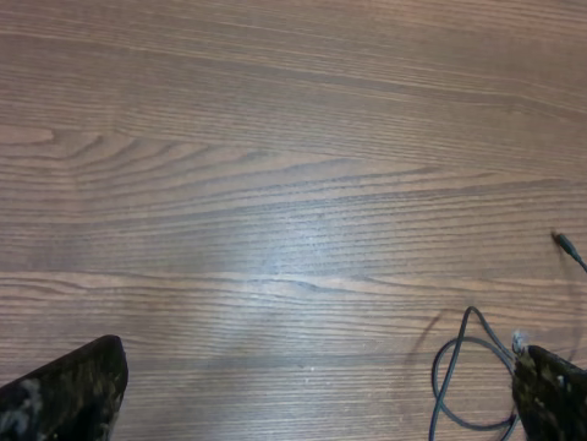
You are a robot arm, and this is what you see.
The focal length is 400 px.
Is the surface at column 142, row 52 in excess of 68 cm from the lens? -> No
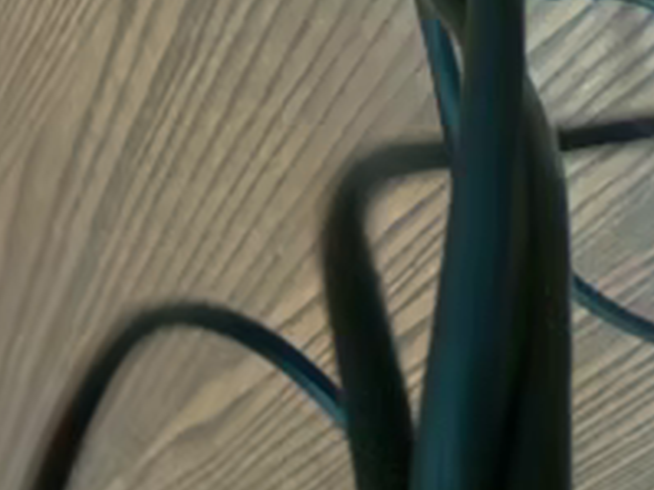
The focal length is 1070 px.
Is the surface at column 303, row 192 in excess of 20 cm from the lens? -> Yes
